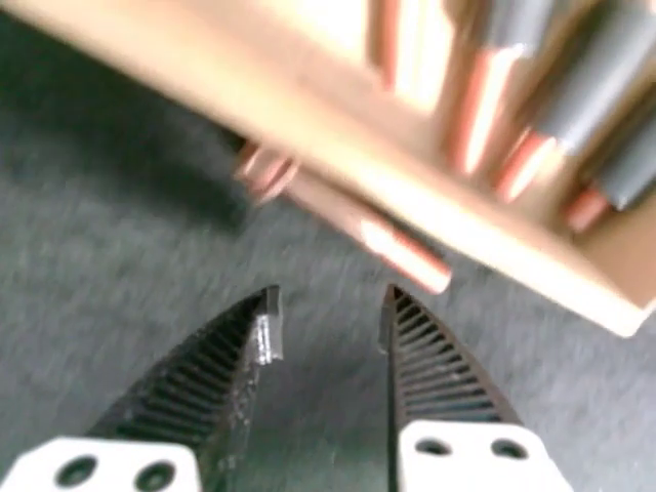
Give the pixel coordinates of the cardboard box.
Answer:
(308, 128)

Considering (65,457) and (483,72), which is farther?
(483,72)

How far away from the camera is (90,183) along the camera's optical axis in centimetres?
12.2

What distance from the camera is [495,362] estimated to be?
15.4cm

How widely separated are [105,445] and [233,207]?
6.7cm

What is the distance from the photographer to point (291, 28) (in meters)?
0.108

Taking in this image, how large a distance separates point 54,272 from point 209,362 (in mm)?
63

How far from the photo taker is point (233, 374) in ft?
0.324

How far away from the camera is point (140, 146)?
119 millimetres

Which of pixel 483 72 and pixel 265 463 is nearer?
pixel 483 72

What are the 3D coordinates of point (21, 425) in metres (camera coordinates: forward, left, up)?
(0.158, 0.100, -0.064)

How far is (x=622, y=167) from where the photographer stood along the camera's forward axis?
0.116 m

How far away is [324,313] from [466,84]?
74 mm

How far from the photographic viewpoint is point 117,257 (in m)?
0.131

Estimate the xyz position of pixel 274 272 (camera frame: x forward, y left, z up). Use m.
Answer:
(0.135, 0.012, -0.010)

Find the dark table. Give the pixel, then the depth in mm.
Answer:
(113, 247), 130 mm

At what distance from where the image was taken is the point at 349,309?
5.52 inches

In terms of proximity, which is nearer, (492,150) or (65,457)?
(65,457)

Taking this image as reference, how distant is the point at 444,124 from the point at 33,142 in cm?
10.4
